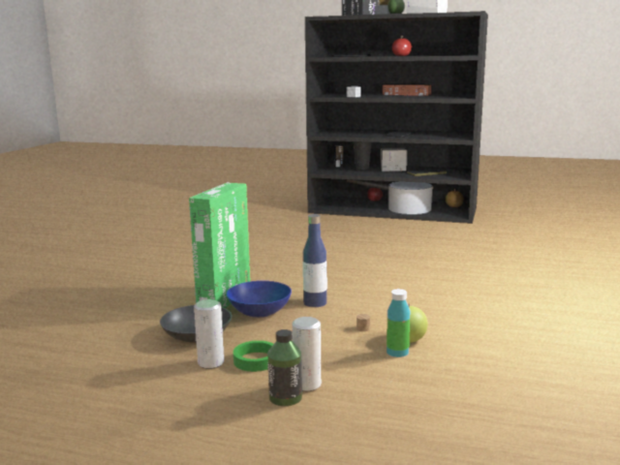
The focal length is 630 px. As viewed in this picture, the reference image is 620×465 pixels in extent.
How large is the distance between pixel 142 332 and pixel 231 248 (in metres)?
0.30

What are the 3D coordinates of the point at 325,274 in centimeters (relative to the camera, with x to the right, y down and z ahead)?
(3.7, 10.6, 158.5)

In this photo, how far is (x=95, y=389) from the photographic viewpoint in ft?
3.99

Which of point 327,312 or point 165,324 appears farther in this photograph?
point 327,312

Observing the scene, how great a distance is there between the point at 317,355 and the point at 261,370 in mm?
155

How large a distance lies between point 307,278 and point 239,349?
0.31 meters

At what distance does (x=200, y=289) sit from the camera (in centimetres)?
155.0

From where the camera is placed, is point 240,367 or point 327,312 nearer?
point 240,367

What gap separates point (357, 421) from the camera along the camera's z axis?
110.0 centimetres

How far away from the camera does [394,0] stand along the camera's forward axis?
2.33 meters

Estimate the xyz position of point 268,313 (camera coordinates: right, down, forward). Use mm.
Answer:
(-99, 194, 1516)

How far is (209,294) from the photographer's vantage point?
1.54m

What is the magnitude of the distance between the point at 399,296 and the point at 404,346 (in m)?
0.11

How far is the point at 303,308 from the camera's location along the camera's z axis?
5.214 ft

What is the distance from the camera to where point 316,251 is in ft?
5.11

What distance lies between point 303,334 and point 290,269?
71.6 centimetres

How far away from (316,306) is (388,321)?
1.021 ft

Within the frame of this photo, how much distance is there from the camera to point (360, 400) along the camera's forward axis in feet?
3.83

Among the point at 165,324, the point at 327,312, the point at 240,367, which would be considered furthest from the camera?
the point at 327,312

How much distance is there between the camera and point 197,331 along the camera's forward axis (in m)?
1.28

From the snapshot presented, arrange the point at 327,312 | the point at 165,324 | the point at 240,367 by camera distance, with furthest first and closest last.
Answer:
the point at 327,312 > the point at 165,324 > the point at 240,367

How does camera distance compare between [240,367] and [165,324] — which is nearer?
[240,367]

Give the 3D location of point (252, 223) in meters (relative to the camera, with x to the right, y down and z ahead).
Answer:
(-0.218, -0.034, 2.391)
